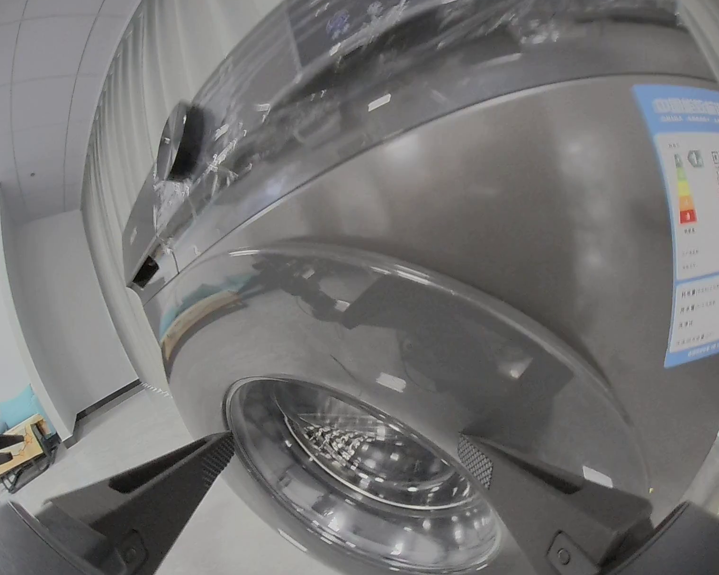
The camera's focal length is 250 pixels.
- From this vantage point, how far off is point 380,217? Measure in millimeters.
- 99 millimeters.
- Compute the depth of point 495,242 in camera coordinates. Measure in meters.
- Point 495,242 sits about 0.083 meters away.
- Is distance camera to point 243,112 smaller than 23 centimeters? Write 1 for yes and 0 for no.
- 1
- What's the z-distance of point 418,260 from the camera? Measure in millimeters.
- I'd say 98 millimeters.
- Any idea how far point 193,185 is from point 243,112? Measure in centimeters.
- Approximately 6.2 centimeters.
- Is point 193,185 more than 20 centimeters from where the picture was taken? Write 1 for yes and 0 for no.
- 0
